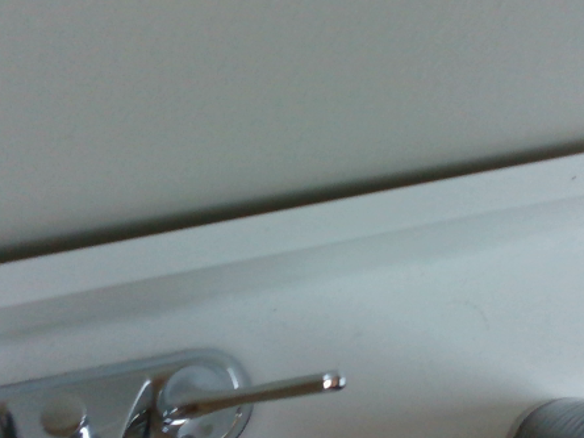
[request] How far away from the viewer does pixel column 238, row 90 sit?
[reply] 234 millimetres
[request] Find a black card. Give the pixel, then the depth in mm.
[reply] no black card in view
[request] Is distance camera to pixel column 246, row 96 smaller than 100 millimetres? True or false?
[reply] false
[request] Give the pixel coordinates of the faucet handle.
[reply] column 261, row 391
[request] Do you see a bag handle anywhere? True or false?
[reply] false
